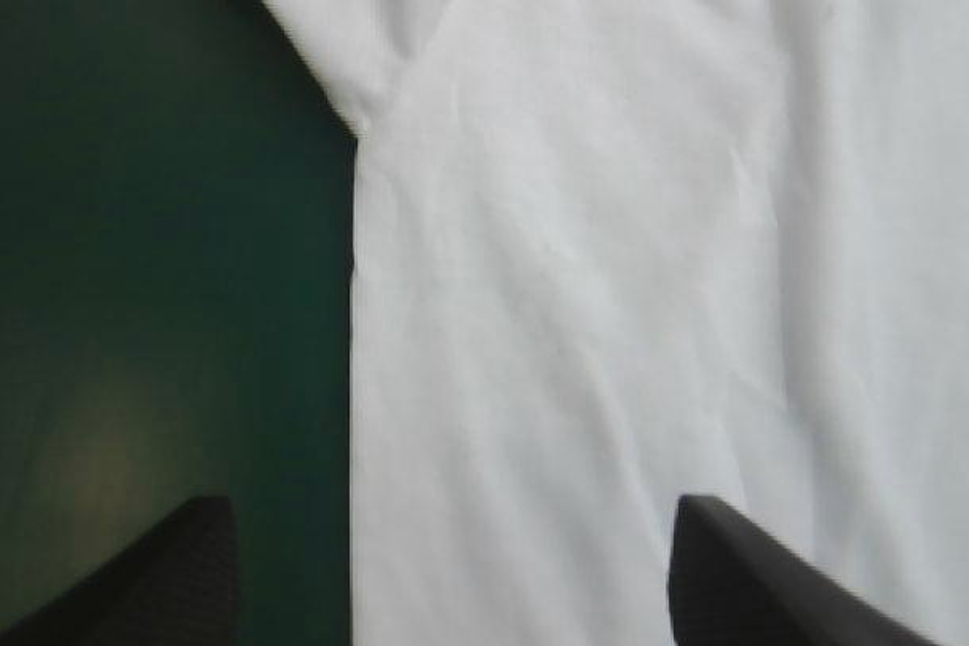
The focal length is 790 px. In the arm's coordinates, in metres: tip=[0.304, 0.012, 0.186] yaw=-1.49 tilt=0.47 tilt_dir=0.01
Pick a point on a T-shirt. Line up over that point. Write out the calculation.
T-shirt: at (618, 351)
Where the gripper would land: (446, 489)
Error right in the image ≈ 0.053 m
Error up in the image ≈ 0.040 m
Image right, in the arm's axes = (cos(yaw), sin(yaw)) = (cos(-1.49), sin(-1.49)) = (0.081, -0.997)
Image up, in the arm's axes = (-sin(yaw), cos(yaw)) = (0.997, 0.081)
Move = error right · image right + error up · image up = 0.053 · (0.081, -0.997) + 0.040 · (0.997, 0.081) = (0.044, -0.050) m
New position = tip + move = (0.304, 0.012) + (0.044, -0.050) = (0.348, -0.038) m
Distance to move = √(0.044² + (-0.050)²) = 0.067 m
Lined up before moving (within 0.02 m)? 0.067 ≥ 0.02, so no
